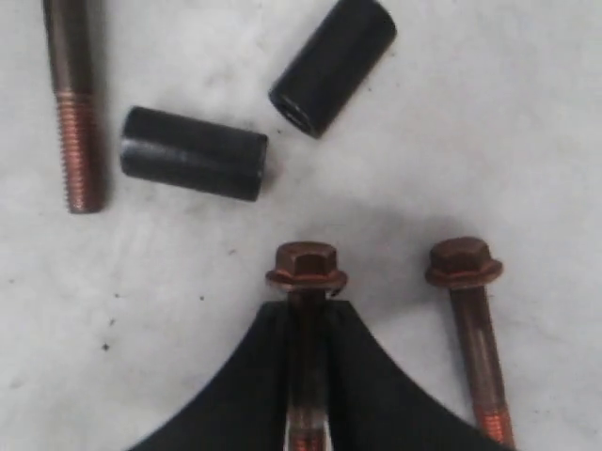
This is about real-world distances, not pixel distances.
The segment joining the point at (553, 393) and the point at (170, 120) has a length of 0.144m.
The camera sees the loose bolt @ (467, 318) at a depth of 0.131m.
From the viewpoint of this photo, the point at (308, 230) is 0.140m away.
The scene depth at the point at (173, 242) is 0.136m.
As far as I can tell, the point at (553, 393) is 0.150m from the camera.
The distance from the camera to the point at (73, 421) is 0.136m.
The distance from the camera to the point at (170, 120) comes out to 0.118m.
